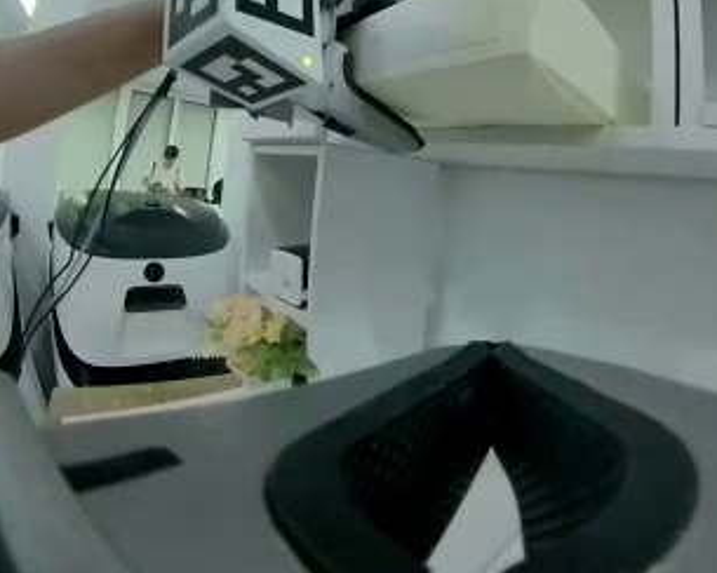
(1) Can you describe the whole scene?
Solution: A grey device with black, ribbed gripper fingers fills the foreground, in front of white shelves and a pale wall. At the top, a bare arm reaches in beside a cube covered in black-and-white patterns, next to a cream-coloured boxy object. Further back are peach and yellow flowers with green leaves, a white machine with a dark rounded top, and a person in a light top.
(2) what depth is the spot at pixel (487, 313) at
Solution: about 56.9 cm
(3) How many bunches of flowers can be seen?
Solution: One
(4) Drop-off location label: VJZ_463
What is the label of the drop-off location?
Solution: VJZ_463
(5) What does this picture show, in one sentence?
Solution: It shows a close-up view past a dark gripper in a white room, with a bunch of flowers, white shelving and a bare arm near a cube printed with black-and-white markers.
